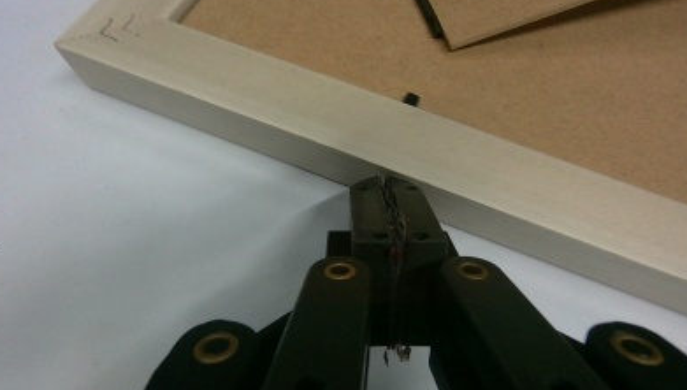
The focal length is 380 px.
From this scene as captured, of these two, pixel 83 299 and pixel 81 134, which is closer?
pixel 83 299

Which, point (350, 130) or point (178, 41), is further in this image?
point (178, 41)

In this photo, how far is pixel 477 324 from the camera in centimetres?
5.9

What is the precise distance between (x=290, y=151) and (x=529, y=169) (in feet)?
0.223

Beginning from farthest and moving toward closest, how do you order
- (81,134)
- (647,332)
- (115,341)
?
(81,134) → (115,341) → (647,332)

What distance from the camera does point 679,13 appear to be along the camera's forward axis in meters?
0.164

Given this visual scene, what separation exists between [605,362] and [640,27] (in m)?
0.167

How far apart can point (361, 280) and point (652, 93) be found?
0.456 feet

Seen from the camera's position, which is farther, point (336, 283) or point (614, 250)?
point (614, 250)

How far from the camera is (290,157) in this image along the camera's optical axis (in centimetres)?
12.0

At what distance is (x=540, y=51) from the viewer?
0.484 feet

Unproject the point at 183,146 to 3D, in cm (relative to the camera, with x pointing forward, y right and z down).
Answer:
(12.3, -5.1, -1.6)

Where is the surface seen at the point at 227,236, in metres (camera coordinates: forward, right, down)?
(0.111, -0.034, 0.012)

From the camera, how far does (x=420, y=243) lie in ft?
0.247

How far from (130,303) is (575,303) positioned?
12.5 centimetres

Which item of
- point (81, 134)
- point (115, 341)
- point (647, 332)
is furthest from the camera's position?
point (81, 134)

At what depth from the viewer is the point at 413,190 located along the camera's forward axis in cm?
9.3

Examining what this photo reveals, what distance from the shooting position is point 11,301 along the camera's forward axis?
0.101 m

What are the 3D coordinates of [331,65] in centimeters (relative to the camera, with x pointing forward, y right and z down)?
(12.8, -0.4, -4.3)

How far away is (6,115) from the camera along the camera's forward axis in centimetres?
12.4

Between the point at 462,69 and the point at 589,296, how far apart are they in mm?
88

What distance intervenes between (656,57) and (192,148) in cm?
17.9

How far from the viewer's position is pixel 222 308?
103 millimetres
